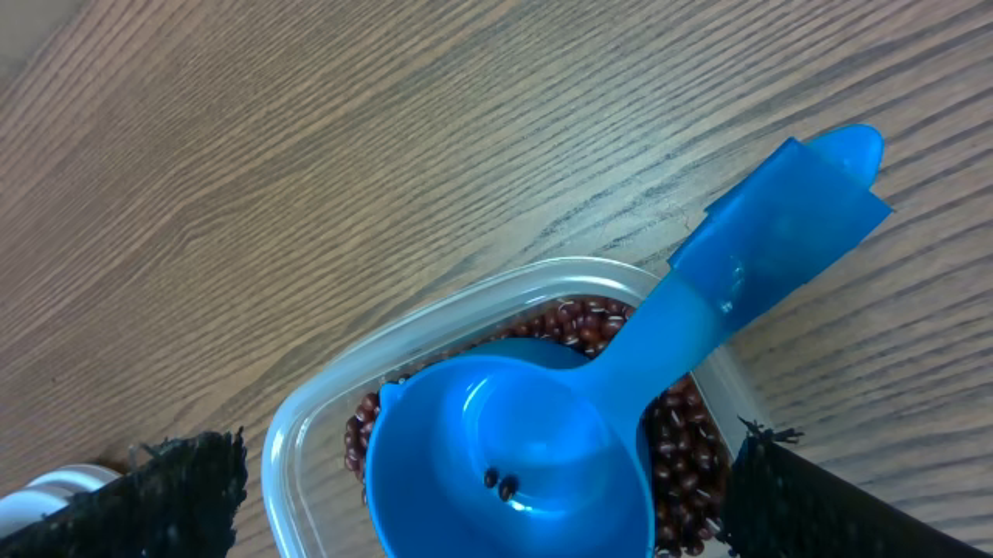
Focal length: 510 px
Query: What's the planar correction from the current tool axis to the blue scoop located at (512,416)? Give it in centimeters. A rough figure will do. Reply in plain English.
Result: The gripper should go 1 centimeter right and 5 centimeters down.
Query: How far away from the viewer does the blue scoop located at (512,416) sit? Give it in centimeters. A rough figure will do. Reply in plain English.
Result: 18 centimeters from the camera.
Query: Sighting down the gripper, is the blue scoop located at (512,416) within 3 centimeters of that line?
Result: No
